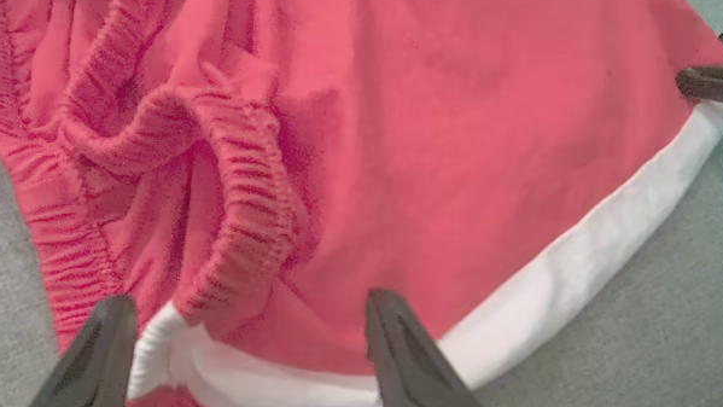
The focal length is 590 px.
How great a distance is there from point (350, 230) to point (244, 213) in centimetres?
4.0

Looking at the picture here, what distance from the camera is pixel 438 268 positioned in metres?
0.17

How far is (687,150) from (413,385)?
0.19 m

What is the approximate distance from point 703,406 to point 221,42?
194 millimetres

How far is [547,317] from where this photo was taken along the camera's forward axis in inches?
6.79

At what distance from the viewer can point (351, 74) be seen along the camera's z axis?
0.524 ft

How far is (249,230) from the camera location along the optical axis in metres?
0.11

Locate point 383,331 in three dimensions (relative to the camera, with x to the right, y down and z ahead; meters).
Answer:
(0.003, 0.020, 0.095)

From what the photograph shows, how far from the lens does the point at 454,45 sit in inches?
8.26

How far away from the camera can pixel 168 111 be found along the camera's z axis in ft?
0.42

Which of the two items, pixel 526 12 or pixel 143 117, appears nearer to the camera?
pixel 143 117

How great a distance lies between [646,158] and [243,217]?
0.16 meters

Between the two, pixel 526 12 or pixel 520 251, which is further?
pixel 526 12

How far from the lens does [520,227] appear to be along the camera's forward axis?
0.18 m

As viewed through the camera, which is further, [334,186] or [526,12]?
[526,12]

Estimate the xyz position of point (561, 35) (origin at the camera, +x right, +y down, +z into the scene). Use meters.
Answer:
(0.067, -0.057, 0.224)

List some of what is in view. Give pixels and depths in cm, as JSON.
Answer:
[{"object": "garment", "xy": [417, 99], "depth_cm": 19.2}]

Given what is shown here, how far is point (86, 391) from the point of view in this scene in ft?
0.24
